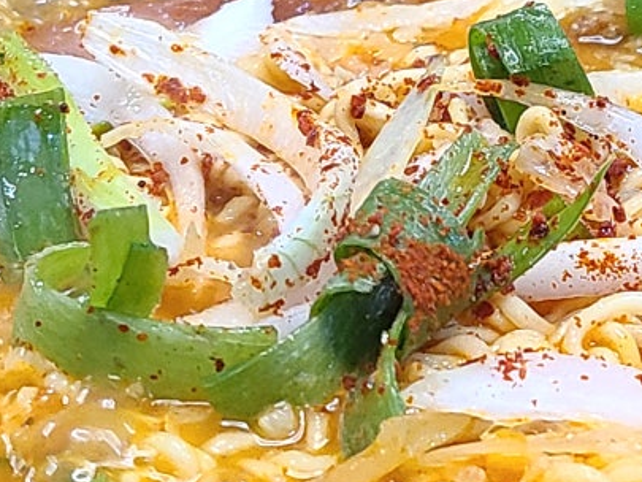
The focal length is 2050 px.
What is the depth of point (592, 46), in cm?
31.2
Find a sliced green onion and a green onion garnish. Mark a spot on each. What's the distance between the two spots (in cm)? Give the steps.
Sliced green onion: at (360, 290), depth ≈ 22.4 cm
Green onion garnish: at (435, 263), depth ≈ 22.6 cm
Offset across the image ≈ 0.9 cm
Depth offset = 22.6 − 22.4 = 0.2 cm
Distance = √(offset across the image² + depth offset²) = √(0.9² + 0.2²) = 0.9 cm
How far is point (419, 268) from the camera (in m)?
0.22
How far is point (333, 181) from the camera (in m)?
0.25
